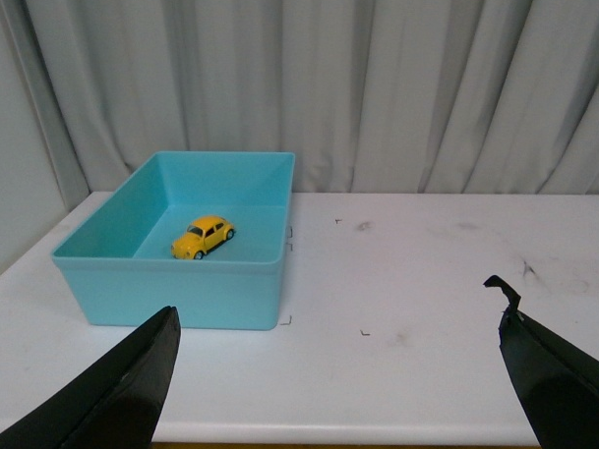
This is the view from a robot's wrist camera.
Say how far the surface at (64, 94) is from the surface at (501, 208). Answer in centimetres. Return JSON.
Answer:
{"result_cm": 75.6}
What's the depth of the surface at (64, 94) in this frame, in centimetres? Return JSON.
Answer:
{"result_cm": 59.7}
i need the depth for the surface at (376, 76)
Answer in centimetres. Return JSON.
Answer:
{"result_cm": 58.3}
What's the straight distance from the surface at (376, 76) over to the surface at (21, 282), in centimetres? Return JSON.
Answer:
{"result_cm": 57.2}
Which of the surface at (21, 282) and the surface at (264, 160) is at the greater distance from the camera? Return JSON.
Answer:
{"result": "surface at (264, 160)"}
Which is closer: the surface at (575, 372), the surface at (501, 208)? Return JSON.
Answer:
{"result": "surface at (575, 372)"}
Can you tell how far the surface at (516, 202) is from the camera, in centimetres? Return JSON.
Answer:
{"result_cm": 73.1}
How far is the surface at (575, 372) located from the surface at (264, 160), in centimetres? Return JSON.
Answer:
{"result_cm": 58.5}
